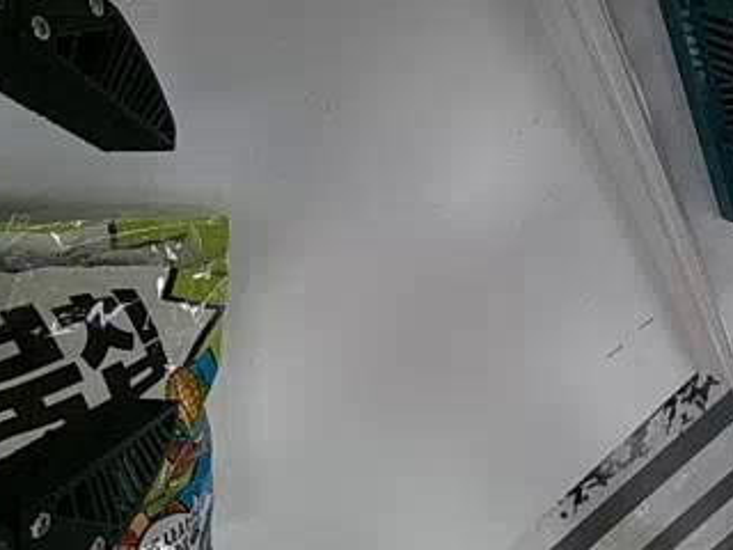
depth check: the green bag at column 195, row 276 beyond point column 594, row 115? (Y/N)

N

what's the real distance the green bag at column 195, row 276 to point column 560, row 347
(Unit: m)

0.296 m

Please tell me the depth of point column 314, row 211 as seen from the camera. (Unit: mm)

264 mm

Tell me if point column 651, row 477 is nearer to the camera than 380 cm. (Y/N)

Y

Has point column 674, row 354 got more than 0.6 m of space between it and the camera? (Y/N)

N

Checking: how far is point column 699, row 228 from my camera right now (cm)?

40.5 cm

